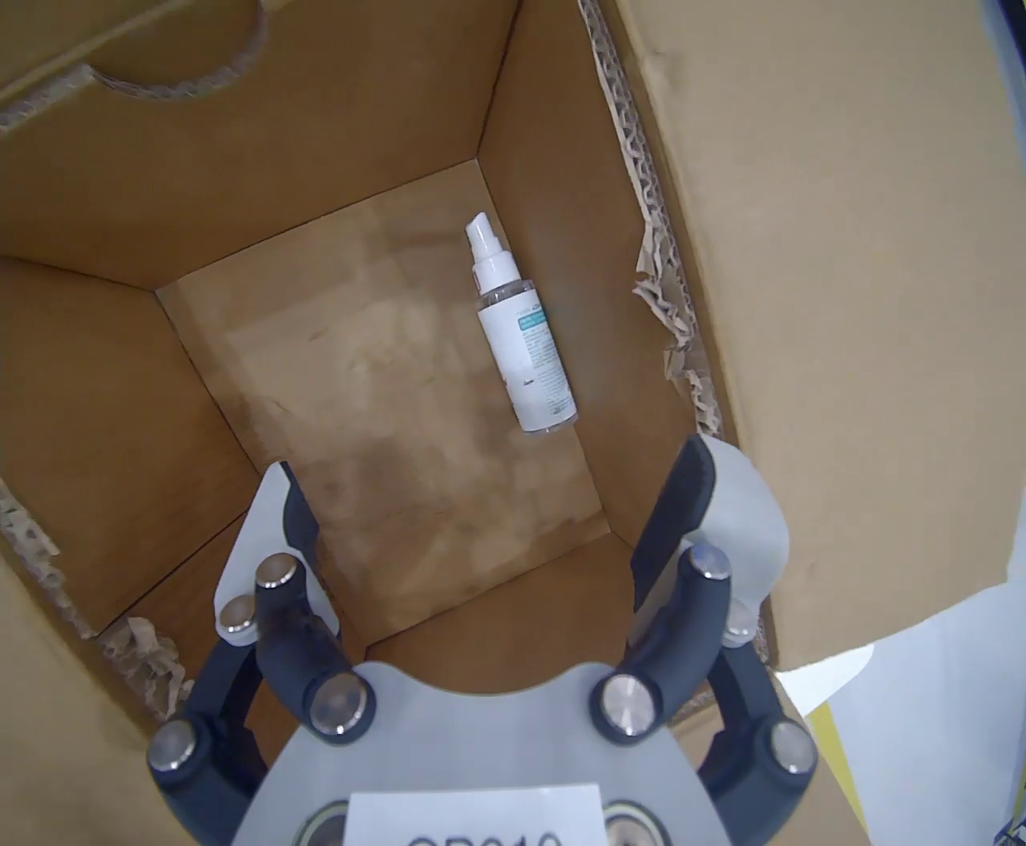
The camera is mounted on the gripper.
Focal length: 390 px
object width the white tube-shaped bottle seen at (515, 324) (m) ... 0.04
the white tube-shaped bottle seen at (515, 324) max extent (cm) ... 14
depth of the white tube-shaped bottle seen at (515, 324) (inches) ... 9
